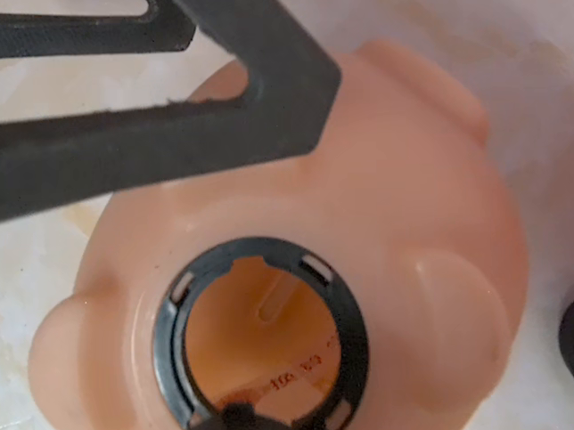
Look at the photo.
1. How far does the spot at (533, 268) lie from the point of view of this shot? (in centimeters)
22.4 cm
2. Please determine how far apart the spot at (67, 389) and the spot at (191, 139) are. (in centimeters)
6.0 cm
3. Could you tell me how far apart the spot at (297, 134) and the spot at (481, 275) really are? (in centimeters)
4.3 cm
